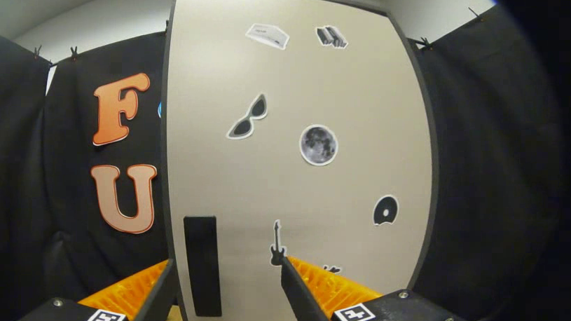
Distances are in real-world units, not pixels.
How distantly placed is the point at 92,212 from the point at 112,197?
141mm

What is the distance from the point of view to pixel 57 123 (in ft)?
1.997

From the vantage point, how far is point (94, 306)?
0.182 feet

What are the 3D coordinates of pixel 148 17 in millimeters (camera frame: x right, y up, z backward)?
(-678, 935, -854)

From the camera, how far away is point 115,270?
66.0 cm

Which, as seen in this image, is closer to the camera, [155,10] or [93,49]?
[93,49]

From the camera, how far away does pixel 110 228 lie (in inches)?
26.33

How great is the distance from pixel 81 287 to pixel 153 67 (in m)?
1.161

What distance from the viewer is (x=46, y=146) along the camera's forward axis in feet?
1.859

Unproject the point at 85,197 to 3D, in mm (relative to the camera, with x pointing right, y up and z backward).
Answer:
(-787, -170, -648)

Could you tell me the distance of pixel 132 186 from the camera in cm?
69.3

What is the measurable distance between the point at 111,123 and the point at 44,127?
37.5 cm

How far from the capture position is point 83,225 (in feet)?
2.091

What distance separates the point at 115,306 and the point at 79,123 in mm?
1015

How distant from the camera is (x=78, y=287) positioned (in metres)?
0.519

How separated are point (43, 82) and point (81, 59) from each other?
24.8cm

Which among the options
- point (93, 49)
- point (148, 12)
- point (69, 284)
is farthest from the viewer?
point (148, 12)

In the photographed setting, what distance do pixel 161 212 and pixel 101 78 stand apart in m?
0.735

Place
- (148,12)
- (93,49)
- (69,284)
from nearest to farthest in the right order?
(69,284) → (93,49) → (148,12)

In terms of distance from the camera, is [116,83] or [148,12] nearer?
[116,83]

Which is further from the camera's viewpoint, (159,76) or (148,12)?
(148,12)

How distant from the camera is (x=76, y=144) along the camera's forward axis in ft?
2.138

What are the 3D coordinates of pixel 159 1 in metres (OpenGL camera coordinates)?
(-0.653, 1.117, -0.890)
